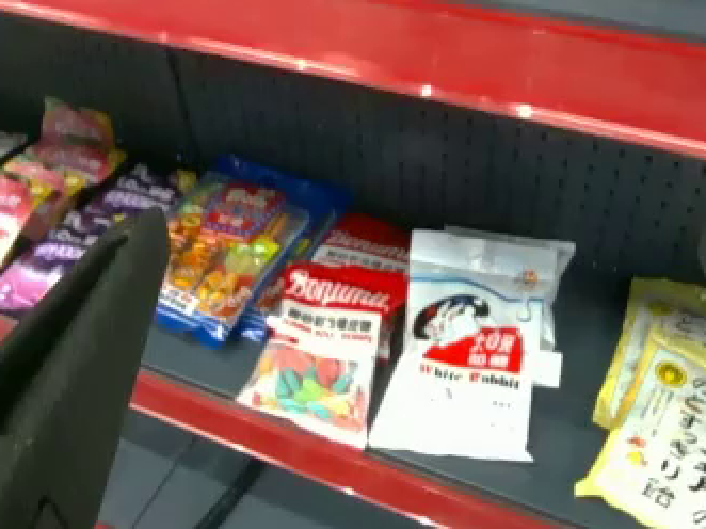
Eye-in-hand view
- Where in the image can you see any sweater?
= not in the image
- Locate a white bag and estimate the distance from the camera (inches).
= <476, 374>, 24.4 inches
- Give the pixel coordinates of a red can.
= can't see any red can
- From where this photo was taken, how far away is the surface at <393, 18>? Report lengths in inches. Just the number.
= 11.8
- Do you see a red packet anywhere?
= yes
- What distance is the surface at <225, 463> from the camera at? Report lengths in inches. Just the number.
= 41.1
